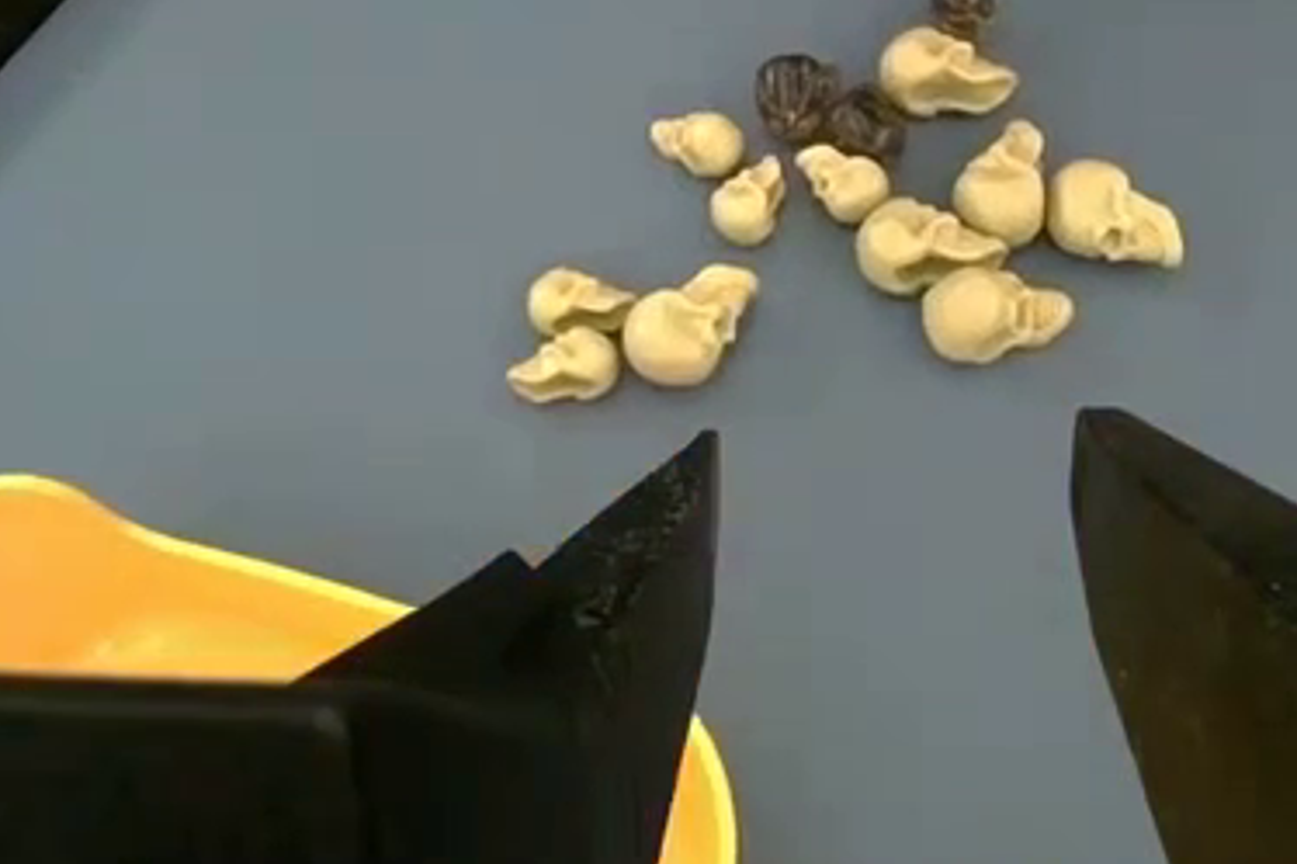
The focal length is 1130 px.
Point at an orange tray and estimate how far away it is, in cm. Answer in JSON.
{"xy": [5, 577], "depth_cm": 20.2}
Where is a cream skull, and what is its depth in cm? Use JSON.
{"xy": [938, 74], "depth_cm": 28.4}
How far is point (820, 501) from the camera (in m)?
0.244
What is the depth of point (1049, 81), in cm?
30.1
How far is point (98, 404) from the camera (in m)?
0.260
